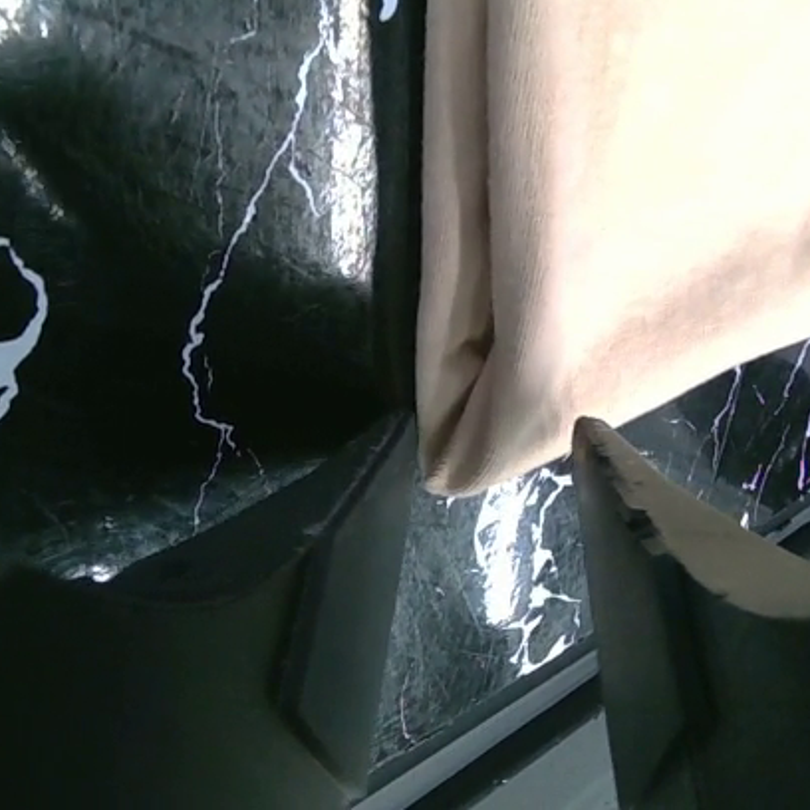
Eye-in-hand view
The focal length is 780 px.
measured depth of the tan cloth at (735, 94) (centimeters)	16
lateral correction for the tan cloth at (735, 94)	right
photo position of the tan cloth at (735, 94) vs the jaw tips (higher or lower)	higher
